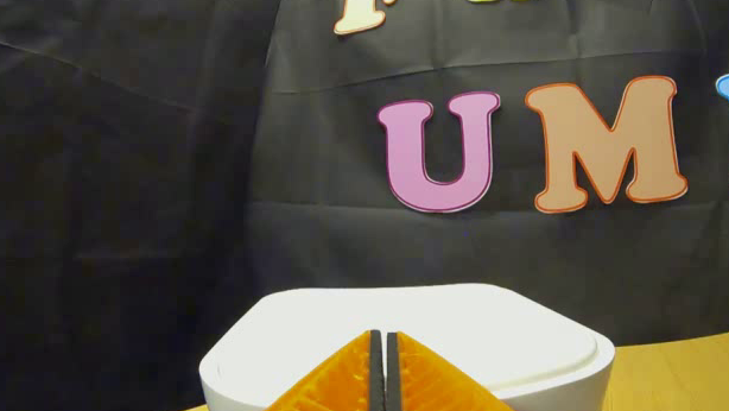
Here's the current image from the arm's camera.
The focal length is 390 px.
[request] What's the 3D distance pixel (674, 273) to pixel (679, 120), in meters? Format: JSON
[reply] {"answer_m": 0.354}
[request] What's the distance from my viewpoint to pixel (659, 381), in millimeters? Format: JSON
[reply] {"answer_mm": 403}
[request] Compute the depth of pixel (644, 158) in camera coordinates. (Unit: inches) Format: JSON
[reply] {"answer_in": 23.1}
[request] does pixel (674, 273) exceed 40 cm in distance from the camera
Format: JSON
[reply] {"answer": true}
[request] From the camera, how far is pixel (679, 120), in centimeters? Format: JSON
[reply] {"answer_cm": 53.8}
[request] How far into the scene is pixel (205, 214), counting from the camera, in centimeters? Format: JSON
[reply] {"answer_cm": 85.4}
